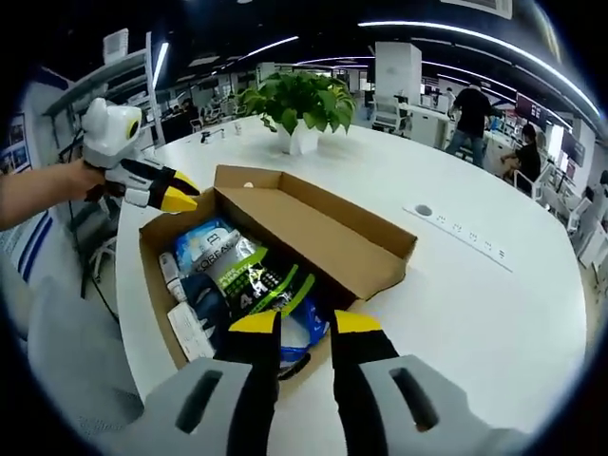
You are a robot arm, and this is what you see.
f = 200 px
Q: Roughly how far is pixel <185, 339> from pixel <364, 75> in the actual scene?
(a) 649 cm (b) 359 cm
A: (a) 649 cm
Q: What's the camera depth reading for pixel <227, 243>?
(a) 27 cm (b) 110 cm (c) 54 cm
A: (a) 27 cm
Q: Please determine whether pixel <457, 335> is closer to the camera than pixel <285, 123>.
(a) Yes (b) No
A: (a) Yes
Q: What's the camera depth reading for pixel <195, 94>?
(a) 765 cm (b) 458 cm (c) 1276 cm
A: (b) 458 cm
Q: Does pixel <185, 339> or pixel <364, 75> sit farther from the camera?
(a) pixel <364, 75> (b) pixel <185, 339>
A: (a) pixel <364, 75>
